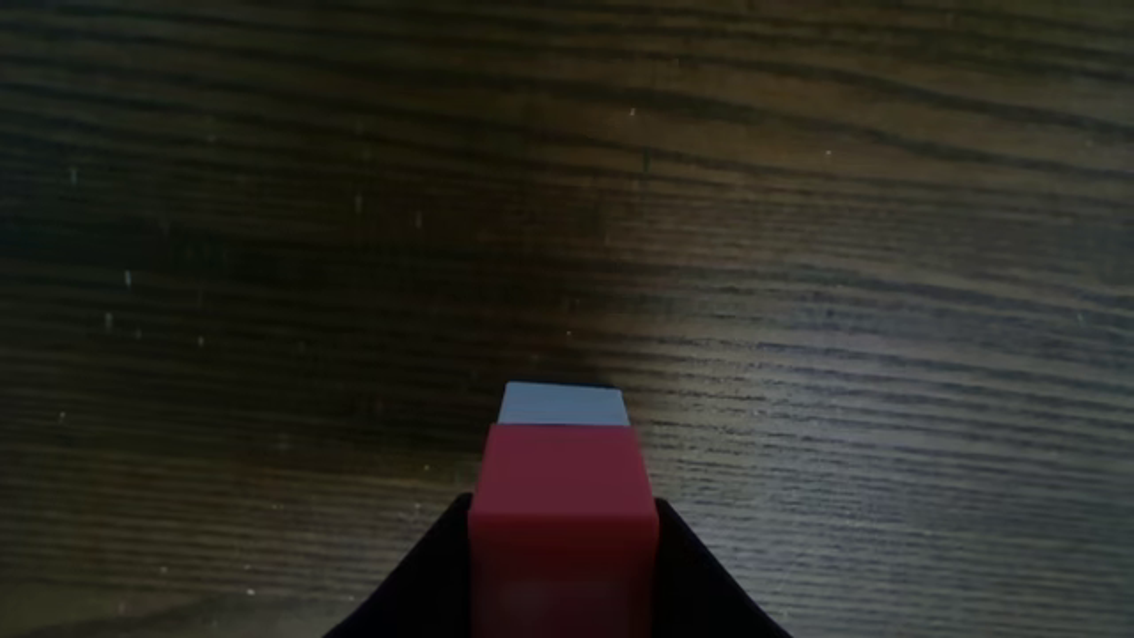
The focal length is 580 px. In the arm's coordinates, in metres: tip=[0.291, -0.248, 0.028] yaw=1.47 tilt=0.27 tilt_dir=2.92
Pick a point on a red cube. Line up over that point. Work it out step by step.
Red cube: at (566, 505)
Going straight down, the gripper lands at: (557, 531)
Error right in the picture ≈ 0.000 m
Error up in the picture ≈ 0.011 m
Picture right, in the arm's axes = (cos(yaw), sin(yaw)) = (cos(1.47), sin(1.47)) = (0.101, 0.995)
Picture up, in the arm's axes = (-sin(yaw), cos(yaw)) = (-0.995, 0.101)
Move = error right * picture right + error up * picture up = 0.000 * (0.101, 0.995) + 0.011 * (-0.995, 0.101) = (-0.011, 0.001) m
New position = tip + move = (0.291, -0.248) + (-0.011, 0.001) = (0.280, -0.247) m
Length of the move = sqrt((-0.011)^2 + 0.001^2) = 0.011 m
Lined up before moving (within 0.02 m)? 0.011 < 0.02, so yes
